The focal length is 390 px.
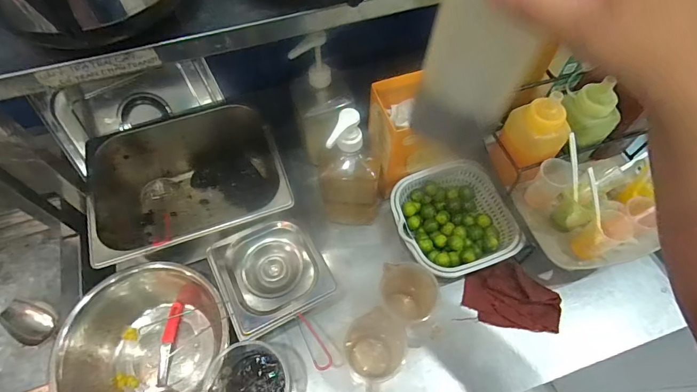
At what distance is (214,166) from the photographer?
0.808m

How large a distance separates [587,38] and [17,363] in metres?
1.201

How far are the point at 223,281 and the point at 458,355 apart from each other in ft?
1.358

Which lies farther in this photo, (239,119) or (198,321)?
(239,119)

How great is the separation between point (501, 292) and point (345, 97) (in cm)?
45.9

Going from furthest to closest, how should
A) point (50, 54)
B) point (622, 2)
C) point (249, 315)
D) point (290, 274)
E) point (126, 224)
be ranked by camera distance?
point (126, 224) > point (290, 274) > point (249, 315) > point (50, 54) > point (622, 2)

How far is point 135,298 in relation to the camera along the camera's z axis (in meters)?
0.611

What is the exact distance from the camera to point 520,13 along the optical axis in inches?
9.90

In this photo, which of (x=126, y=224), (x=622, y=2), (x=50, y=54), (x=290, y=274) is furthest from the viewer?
(x=126, y=224)

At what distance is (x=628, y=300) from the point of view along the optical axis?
680 mm

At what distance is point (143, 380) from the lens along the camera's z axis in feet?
2.097

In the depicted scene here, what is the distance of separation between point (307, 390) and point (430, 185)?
0.420 metres

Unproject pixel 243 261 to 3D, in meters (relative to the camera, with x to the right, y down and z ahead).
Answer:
(-0.173, 0.108, 0.635)

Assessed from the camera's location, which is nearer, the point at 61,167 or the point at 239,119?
the point at 61,167

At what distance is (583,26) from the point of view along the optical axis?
24.2 centimetres

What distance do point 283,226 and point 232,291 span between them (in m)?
0.130

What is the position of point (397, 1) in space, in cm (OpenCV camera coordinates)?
(8.6, -33.9, 67.5)

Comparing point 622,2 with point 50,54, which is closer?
point 622,2

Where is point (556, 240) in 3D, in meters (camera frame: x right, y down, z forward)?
(0.341, 0.073, 0.634)

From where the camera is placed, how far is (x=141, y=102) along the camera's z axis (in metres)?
0.787

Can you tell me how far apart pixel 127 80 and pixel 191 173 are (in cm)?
21.8

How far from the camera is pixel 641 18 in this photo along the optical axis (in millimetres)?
231

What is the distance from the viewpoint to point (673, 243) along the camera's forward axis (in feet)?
1.015
